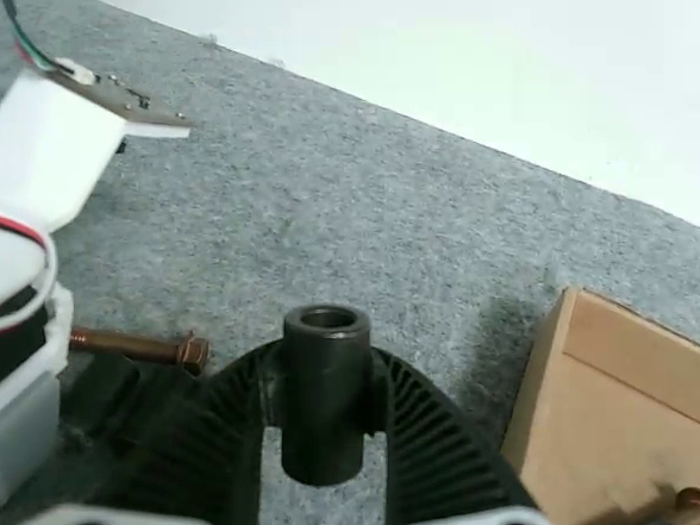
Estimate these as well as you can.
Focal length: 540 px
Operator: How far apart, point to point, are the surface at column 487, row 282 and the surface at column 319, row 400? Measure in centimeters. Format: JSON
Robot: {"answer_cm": 24}
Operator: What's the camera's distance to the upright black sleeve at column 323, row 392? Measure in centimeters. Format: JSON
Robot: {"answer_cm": 11}
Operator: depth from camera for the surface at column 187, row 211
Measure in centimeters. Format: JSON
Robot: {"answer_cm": 31}
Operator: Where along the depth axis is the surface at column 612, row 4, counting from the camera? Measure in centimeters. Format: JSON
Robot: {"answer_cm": 38}
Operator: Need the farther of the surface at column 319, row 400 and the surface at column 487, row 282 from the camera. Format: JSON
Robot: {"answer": "surface at column 487, row 282"}
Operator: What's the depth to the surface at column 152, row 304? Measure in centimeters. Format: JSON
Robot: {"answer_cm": 25}
